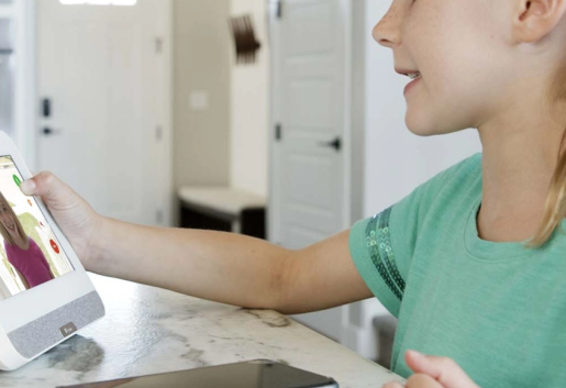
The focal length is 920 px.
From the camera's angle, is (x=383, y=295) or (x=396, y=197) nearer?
(x=383, y=295)

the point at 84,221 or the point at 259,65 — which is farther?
the point at 259,65

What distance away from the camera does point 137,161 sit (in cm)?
667

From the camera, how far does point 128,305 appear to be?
3.82ft

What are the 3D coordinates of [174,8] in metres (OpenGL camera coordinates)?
(-0.80, 1.36, -6.67)

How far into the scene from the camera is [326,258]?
1204 millimetres

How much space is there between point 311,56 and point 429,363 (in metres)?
3.79

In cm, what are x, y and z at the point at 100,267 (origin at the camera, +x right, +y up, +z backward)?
(-23, -9, -116)

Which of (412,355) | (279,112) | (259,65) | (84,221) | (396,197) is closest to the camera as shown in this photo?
(412,355)

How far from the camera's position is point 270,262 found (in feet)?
4.00

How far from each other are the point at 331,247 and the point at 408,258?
0.40ft

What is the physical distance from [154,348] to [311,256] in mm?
330

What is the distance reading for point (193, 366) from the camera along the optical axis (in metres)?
0.89

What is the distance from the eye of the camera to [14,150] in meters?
1.07

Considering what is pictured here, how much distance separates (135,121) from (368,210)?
3156 mm

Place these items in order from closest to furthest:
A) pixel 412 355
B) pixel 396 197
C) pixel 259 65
1. pixel 412 355
2. pixel 396 197
3. pixel 259 65

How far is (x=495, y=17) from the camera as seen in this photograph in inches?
35.3

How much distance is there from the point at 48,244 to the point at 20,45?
175cm

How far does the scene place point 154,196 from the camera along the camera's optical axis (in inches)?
265

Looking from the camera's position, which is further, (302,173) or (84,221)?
(302,173)

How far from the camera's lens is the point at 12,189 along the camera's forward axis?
1008 mm

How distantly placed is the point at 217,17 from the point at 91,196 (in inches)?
63.3

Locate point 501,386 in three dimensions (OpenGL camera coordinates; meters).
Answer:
(0.20, -0.17, -0.83)
